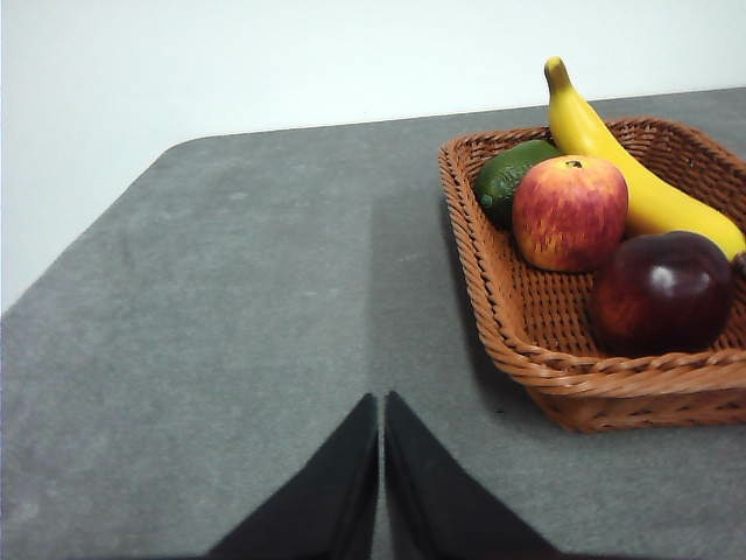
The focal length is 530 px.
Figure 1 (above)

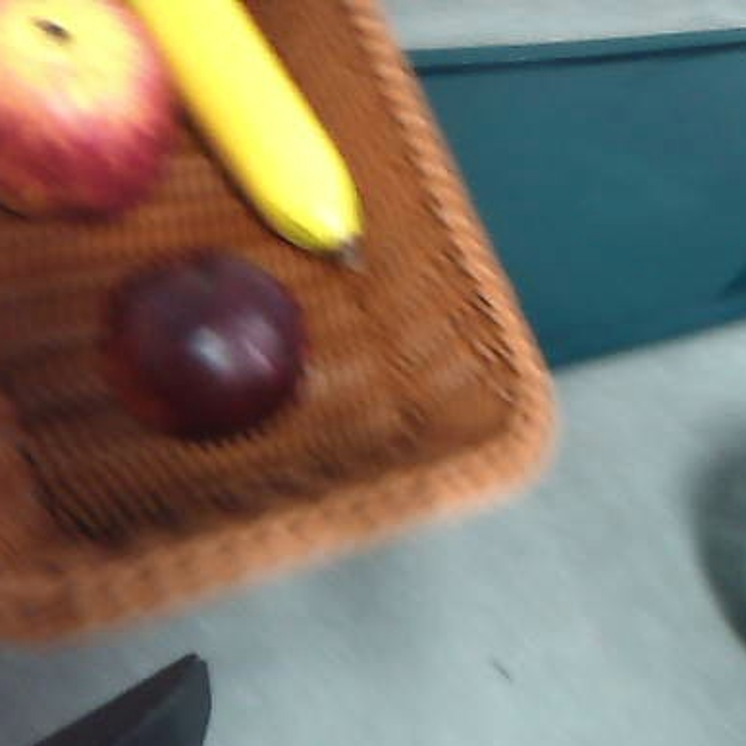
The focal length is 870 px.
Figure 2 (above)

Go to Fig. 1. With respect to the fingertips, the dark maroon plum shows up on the right side of the frame.
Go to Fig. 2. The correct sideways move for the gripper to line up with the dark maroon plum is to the left.
